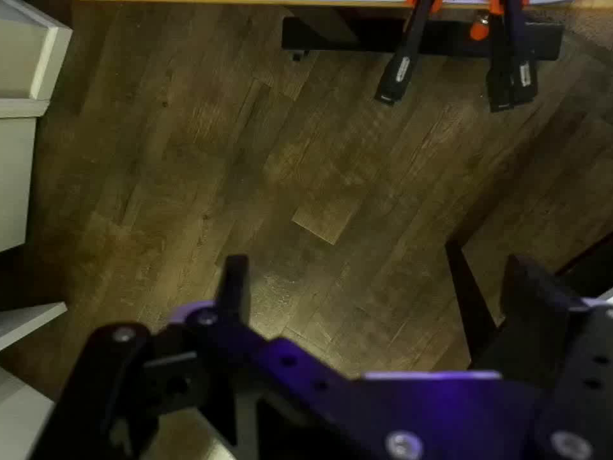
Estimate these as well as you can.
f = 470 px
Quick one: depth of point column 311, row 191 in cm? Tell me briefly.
Looks like 124 cm.
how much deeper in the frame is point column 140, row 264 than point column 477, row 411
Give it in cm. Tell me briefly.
by 134 cm
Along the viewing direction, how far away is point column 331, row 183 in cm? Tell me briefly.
Point column 331, row 183 sits about 122 cm away.
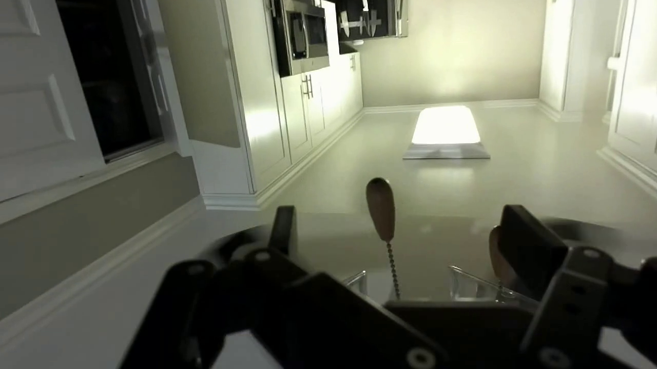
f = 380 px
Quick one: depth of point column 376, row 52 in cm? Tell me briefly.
Looks like 418 cm.
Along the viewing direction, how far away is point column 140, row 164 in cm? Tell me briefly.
Point column 140, row 164 sits about 151 cm away.
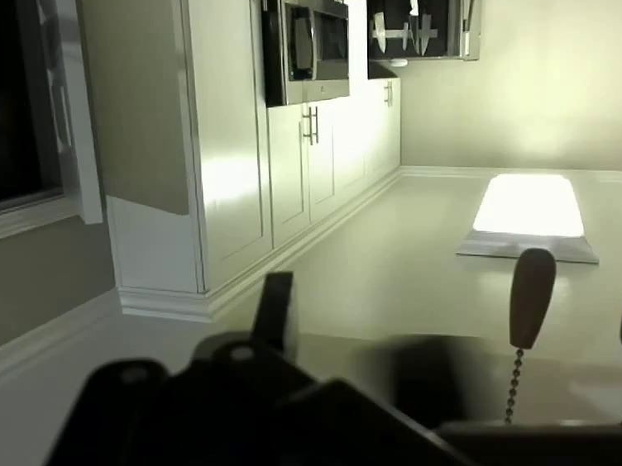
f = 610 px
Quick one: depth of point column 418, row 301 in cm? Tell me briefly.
Looks like 203 cm.
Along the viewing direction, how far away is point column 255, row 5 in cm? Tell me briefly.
Point column 255, row 5 sits about 205 cm away.
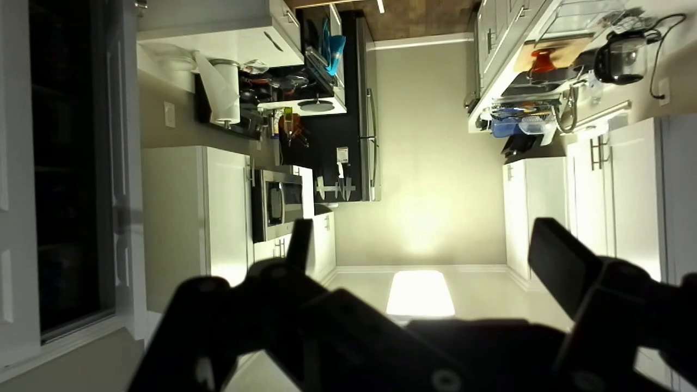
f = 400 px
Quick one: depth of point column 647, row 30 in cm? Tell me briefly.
Looks like 225 cm.
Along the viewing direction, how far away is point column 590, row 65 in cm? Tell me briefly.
Point column 590, row 65 sits about 283 cm away.
